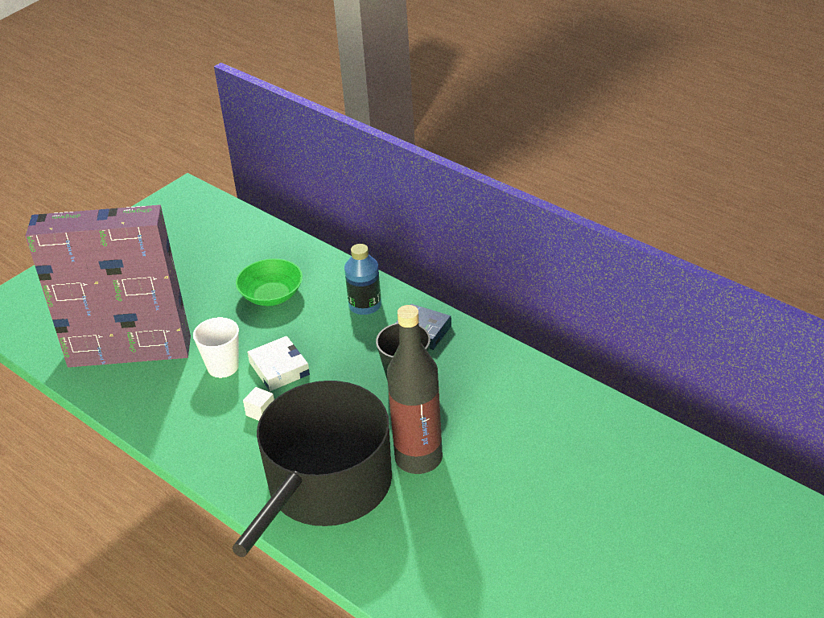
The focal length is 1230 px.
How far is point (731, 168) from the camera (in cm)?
371.6
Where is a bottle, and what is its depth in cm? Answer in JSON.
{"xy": [362, 281], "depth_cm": 217.3}
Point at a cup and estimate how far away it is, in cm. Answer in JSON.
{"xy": [218, 345], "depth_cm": 214.0}
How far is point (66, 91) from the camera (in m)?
4.296
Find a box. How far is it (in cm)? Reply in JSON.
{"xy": [110, 285], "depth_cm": 204.5}
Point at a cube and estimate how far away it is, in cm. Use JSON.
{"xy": [257, 402], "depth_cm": 201.3}
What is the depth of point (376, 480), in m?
1.844
